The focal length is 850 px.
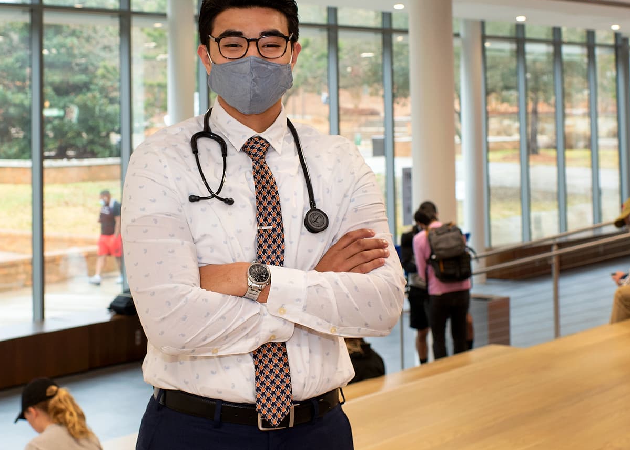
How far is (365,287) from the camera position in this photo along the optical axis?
6.24 ft

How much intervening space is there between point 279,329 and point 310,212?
0.28 m

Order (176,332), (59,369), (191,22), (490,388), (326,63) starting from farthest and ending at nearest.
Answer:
(326,63), (191,22), (59,369), (490,388), (176,332)

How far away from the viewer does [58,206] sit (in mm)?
10719

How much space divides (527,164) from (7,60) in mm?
10448

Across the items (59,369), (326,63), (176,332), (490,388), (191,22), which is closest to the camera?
(176,332)

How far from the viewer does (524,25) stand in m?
16.8

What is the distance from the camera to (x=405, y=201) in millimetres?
14292

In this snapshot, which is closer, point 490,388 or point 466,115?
point 490,388

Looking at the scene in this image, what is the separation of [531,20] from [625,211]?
882 centimetres

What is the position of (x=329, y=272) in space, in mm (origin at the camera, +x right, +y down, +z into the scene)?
(32, 104, 1867)

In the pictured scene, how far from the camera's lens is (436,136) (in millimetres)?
11005

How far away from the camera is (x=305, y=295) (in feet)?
5.93

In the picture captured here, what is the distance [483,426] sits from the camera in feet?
14.0

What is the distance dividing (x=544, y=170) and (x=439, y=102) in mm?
7158

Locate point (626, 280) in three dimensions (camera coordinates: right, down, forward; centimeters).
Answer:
(265, 48, 729)

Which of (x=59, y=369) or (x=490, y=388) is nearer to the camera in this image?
(x=490, y=388)

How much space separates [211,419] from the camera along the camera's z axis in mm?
1797

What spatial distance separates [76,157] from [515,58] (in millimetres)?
9490

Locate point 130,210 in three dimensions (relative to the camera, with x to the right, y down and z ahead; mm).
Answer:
(-401, -31, 1829)

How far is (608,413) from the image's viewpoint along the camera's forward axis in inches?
172

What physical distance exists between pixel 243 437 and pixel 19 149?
9.35m

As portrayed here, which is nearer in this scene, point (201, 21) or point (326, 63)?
point (201, 21)
